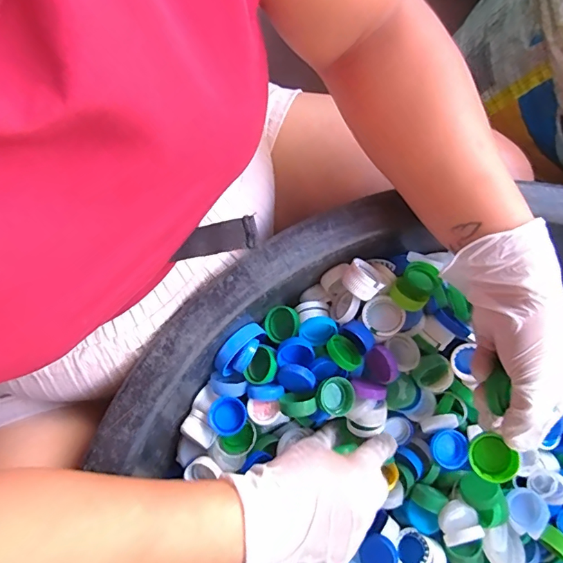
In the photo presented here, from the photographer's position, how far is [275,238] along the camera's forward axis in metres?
0.349

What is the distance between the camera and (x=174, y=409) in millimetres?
370

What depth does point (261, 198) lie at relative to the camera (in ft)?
1.240

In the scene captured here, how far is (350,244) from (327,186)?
8.9 centimetres

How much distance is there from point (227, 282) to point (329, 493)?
0.164 m

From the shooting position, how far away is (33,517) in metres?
0.247

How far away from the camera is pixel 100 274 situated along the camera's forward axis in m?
0.241

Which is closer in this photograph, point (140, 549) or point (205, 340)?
point (140, 549)

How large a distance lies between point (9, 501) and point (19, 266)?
14.3 centimetres

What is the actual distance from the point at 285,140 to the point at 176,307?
0.196 meters

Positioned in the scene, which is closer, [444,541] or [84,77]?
[84,77]

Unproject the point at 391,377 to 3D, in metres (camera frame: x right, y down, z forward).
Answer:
(0.089, 0.077, 0.359)

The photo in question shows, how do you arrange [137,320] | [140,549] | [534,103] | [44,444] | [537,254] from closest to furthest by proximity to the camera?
1. [140,549]
2. [537,254]
3. [137,320]
4. [44,444]
5. [534,103]

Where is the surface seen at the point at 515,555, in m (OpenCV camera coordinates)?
(0.199, 0.233, 0.380)

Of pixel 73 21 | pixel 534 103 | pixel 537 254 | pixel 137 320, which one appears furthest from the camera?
pixel 534 103

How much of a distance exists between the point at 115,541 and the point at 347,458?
15.6 cm

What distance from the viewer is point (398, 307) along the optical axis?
1.206ft

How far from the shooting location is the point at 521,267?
28.2 centimetres

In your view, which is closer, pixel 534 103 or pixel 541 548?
pixel 541 548

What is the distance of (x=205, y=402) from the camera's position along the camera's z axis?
1.238 feet

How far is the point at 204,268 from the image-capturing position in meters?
0.348

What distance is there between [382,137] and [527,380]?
0.599 ft

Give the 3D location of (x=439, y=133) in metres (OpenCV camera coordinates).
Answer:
(0.099, -0.093, 0.280)
